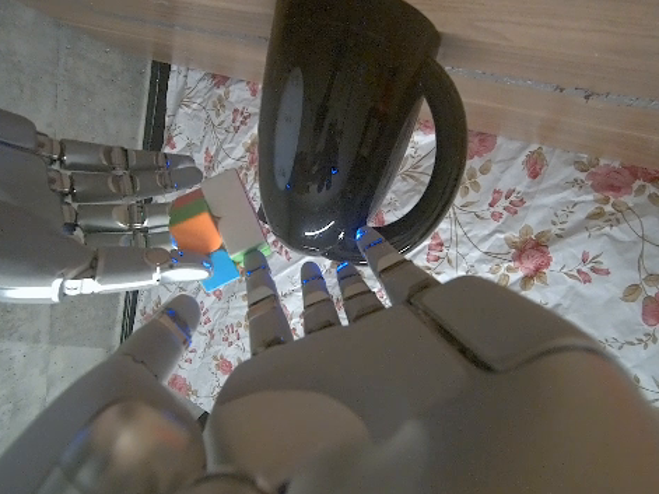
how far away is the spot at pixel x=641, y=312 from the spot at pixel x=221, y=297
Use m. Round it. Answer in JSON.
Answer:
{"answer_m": 0.81}
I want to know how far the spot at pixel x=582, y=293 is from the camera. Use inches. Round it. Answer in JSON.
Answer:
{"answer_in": 21}
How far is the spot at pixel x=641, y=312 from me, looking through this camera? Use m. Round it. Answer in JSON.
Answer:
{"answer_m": 0.50}
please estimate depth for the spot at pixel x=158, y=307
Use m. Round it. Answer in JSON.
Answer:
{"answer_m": 0.90}
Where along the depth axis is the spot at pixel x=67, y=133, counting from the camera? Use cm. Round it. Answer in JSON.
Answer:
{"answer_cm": 68}
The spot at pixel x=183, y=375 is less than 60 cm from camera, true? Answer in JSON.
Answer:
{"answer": false}
